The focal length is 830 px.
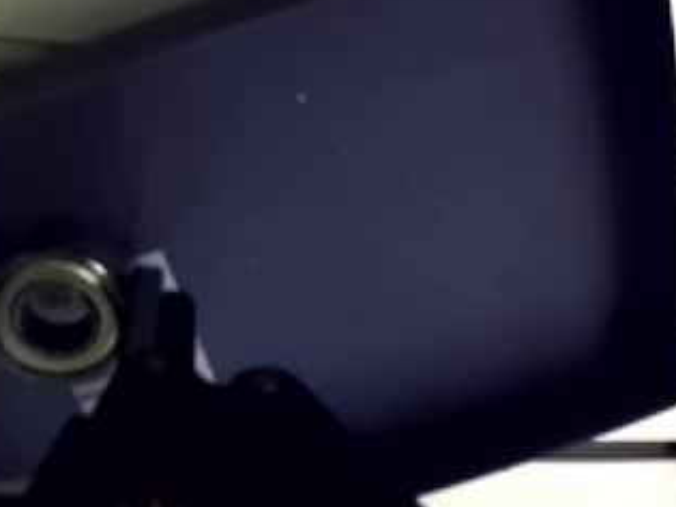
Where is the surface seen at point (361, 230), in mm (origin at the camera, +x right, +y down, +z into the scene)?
(5, -5, 191)

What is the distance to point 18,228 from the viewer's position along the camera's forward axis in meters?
0.176

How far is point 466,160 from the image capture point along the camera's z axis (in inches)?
7.35

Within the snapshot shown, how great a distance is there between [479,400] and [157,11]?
129 mm

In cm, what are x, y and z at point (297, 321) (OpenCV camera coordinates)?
(-1.0, 1.6, 20.0)

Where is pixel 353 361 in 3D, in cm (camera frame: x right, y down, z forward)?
(0.4, 2.7, 20.8)

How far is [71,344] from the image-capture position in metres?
0.172

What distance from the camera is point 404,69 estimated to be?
6.85 inches

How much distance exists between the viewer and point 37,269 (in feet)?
0.534

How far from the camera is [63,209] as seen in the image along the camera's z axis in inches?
6.91

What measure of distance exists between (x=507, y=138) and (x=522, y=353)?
6.1 cm

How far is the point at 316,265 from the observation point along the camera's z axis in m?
0.193

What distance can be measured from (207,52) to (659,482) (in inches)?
8.28

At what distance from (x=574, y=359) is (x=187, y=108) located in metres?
0.122

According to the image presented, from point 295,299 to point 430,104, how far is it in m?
0.056

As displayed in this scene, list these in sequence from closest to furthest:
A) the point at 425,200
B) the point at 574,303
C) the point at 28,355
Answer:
the point at 28,355, the point at 425,200, the point at 574,303

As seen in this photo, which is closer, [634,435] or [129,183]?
[129,183]

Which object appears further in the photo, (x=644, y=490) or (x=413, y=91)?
(x=644, y=490)

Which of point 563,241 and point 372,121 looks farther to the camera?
point 563,241

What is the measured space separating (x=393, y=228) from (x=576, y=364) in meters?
0.068

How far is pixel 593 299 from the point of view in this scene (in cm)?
21.1

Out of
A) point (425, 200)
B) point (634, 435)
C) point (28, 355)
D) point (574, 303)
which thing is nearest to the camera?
point (28, 355)

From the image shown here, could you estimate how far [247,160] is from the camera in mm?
178
